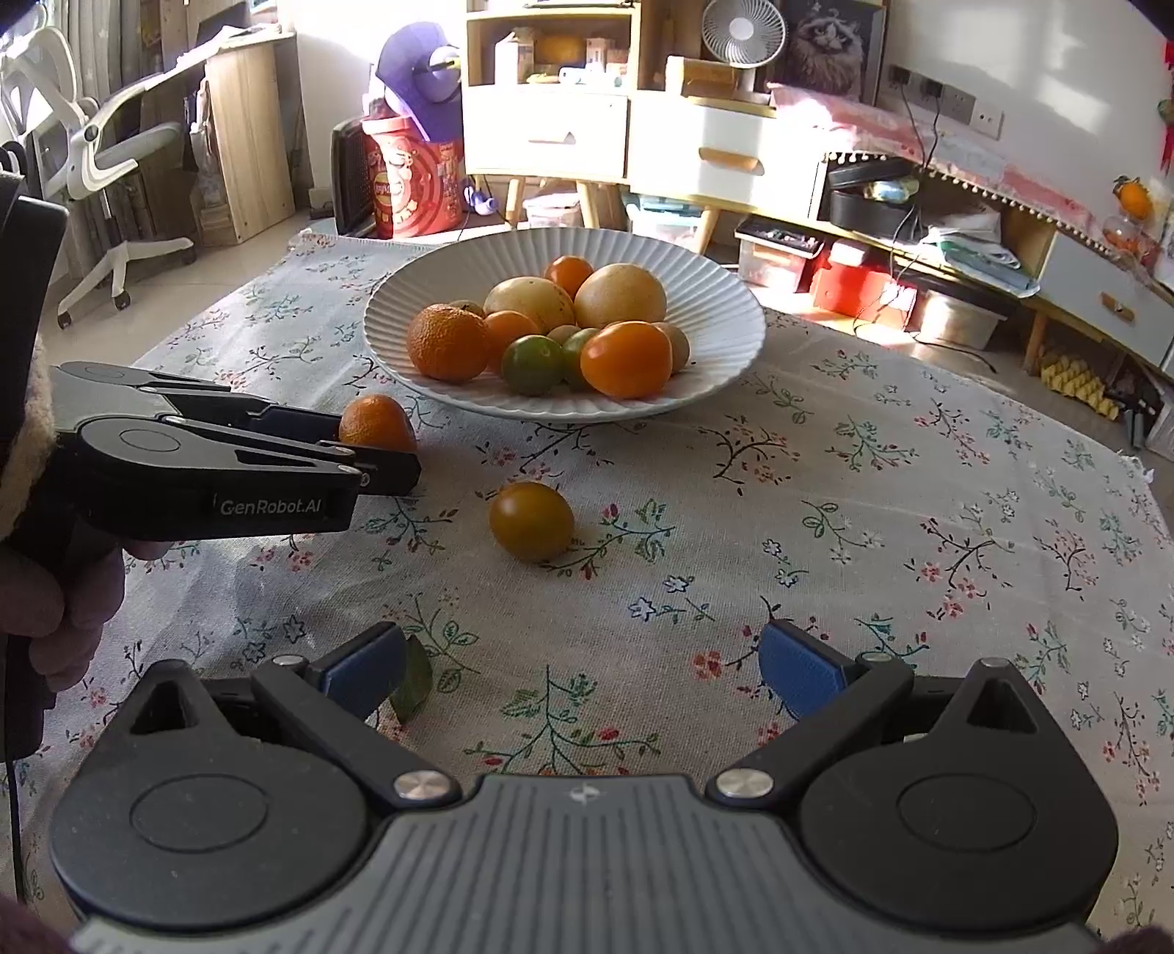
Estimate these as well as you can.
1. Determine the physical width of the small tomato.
Around 1.2 inches across.
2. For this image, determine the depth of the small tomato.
Approximately 7.6 inches.
